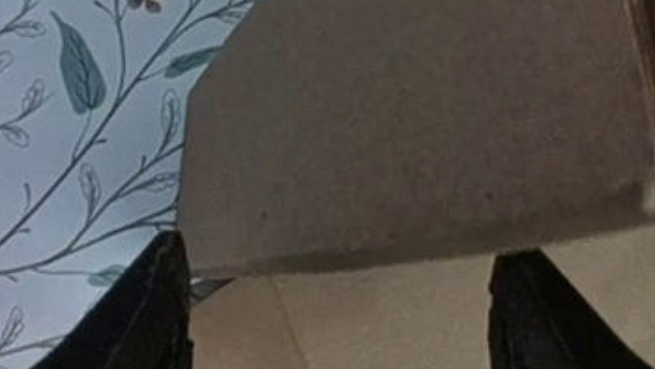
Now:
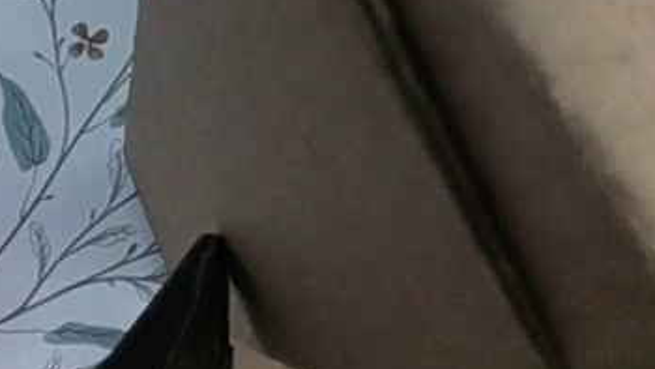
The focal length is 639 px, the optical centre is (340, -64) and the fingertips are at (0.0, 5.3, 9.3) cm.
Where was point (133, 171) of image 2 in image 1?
[186, 124]
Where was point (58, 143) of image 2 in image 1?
[114, 89]
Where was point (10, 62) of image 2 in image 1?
[69, 8]
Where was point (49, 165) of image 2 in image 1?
[104, 110]
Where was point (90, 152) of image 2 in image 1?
[144, 100]
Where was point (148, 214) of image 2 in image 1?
[183, 173]
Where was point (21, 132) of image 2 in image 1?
[78, 76]
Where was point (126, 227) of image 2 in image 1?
[174, 174]
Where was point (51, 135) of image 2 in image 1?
[107, 81]
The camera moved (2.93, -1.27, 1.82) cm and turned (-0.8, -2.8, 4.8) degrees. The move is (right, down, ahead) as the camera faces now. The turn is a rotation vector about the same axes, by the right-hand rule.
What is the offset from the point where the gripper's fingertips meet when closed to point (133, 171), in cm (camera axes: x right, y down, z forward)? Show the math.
In image 1: (186, 124)
Lens distortion: too large to triangulate
Depth ≈ 17.5 cm
Right of the camera ≈ -6.1 cm
Down from the camera ≈ 7.0 cm
From the fingertips = (right, down, depth) - fingertips = (-6.1, 7.0, 17.5) - (0.0, 5.3, 9.3) = (-6.1, 1.7, 8.2) cm
Between the fingers? no
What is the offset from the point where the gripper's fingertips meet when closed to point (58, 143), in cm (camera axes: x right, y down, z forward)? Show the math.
In image 1: (114, 89)
Lens distortion: too large to triangulate
Depth ≈ 18.3 cm
Right of the camera ≈ -9.0 cm
Down from the camera ≈ 6.6 cm
From the fingertips = (right, down, depth) - fingertips = (-9.0, 6.6, 18.3) - (0.0, 5.3, 9.3) = (-9.0, 1.3, 9.0) cm
Between the fingers? no
